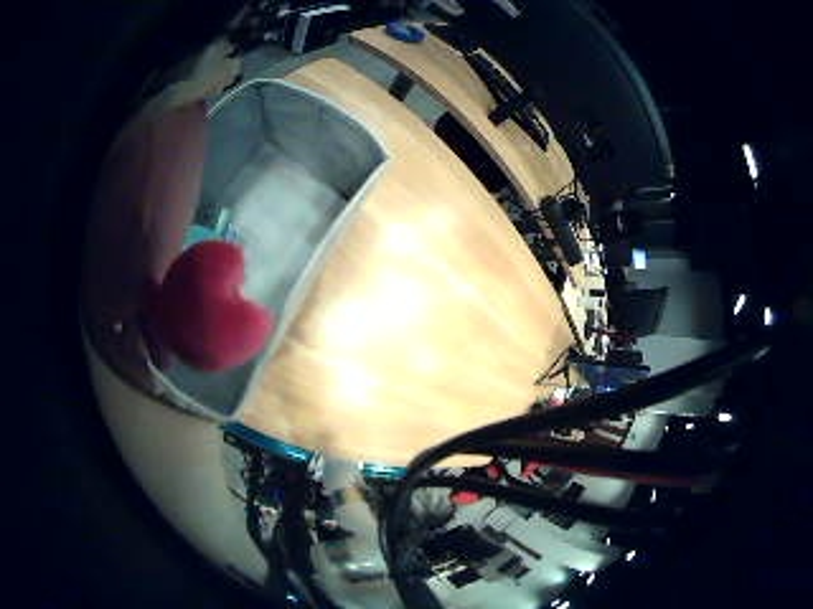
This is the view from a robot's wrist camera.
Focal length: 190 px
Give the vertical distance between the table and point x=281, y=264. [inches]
approx. 0.6 inches

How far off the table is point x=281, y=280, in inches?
approx. 0.7 inches

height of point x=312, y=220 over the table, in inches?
approx. 0.7 inches

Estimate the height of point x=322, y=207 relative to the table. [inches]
approx. 0.6 inches

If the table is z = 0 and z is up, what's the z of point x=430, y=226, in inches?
approx. 0.0 inches

